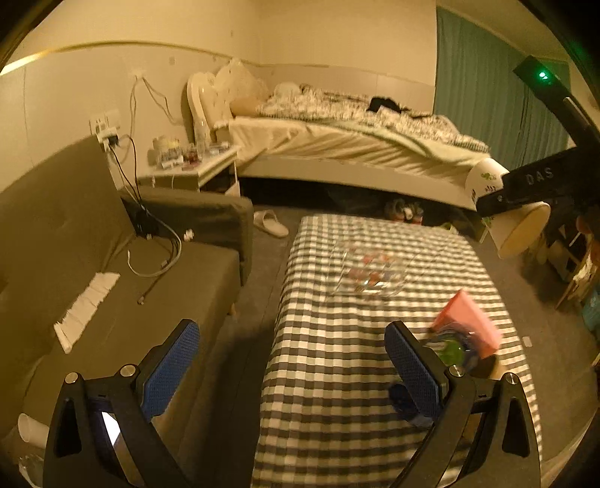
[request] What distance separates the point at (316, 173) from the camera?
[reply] Roughly 1303 mm
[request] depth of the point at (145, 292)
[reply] Roughly 555 mm
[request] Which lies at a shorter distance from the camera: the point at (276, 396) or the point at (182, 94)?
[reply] The point at (276, 396)
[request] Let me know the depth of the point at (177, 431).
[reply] Roughly 359 mm
